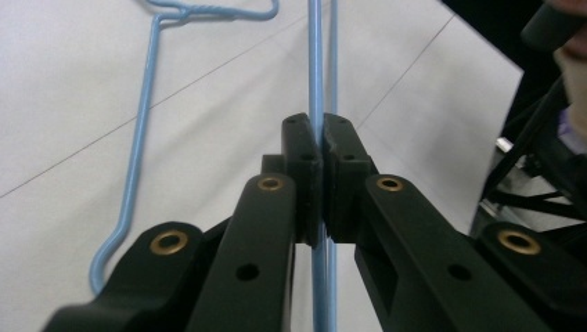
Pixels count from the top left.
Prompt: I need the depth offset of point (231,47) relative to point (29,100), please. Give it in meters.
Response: ~0.062m

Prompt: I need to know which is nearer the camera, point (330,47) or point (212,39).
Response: point (212,39)

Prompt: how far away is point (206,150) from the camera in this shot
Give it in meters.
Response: ~0.162m

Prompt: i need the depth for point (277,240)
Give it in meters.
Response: ~0.060m

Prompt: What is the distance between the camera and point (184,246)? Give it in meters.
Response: ~0.061m

